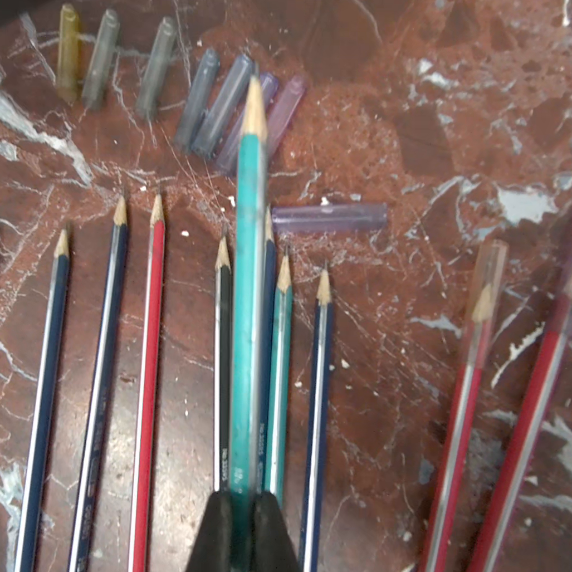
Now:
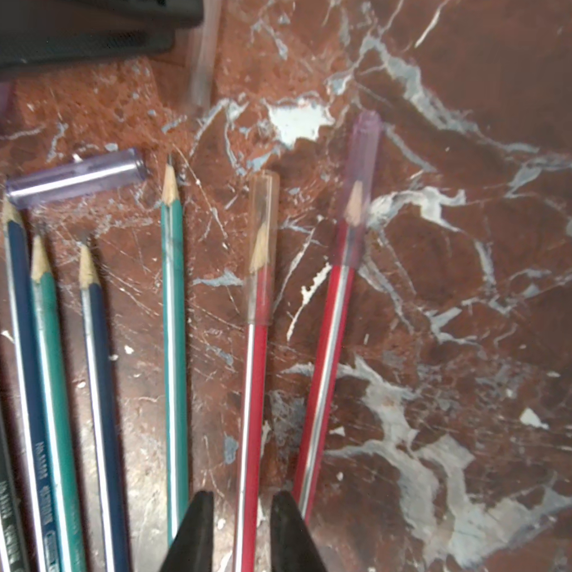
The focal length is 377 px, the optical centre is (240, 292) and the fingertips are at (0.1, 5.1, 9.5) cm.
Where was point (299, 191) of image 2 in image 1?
[518, 263]
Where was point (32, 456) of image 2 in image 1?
[255, 434]
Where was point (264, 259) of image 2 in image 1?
[488, 313]
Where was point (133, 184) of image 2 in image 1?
[370, 230]
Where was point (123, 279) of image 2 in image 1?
[349, 304]
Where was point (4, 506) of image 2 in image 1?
[224, 470]
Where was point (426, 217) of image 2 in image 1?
out of view
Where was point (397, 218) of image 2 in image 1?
out of view
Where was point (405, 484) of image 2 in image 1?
out of view
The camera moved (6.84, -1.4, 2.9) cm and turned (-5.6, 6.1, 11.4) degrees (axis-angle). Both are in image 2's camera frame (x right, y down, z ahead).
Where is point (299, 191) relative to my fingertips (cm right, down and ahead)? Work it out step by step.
Same point in image 1: (518, 263)
Lens distortion: small
Corrected for the turn = (518, 263) rotated by (5.6, -6.1, -11.4) degrees = (451, 181)
Parallax in x = 451 - 299 = 152 px
Pixels from centre = 451 - 240 = 211 px
Depth = (focal length * move right - pixels from centre * move ahead) / parallax = (377 * 6.84 - 211 * 2.9) / 152 = (2578.68 - 611.9) / 152 = 1966.78 / 152 = 12.9 cm
Right of the camera: about 2.0 cm
Down from the camera: about -3.2 cm
Offset = (right, down, depth) - fingertips = (2.0, -3.2, 12.9) - (0.1, 5.1, 9.5) = (1.9, -8.3, 3.4) cm
If I closed now, would that point be between the fingertips? no
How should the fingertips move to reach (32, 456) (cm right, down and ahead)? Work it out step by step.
Same point in image 1: (255, 434)
Lens distortion: small
Corrected for the turn = (255, 434) rotated by (5.6, -6.1, -11.4) degrees = (239, 392)
Parallax in x = 239 - 32 = 207 px
Pixels from centre = 239 - 240 = -1 px
Depth = (focal length * move right - pixels from centre * move ahead) / parallax = (377 * 6.84 - (-1) * 2.9) / 207 = (2578.68 - (-2.9)) / 207 = 2581.58 / 207 = 12.5 cm
Right of the camera: about -6.9 cm
Down from the camera: about 5.1 cm
Offset = (right, down, depth) - fingertips = (-6.9, 5.1, 12.5) - (0.1, 5.1, 9.5) = (-7.0, 0.0, 3.0) cm
If I closed now, would that point be between the fingertips? no
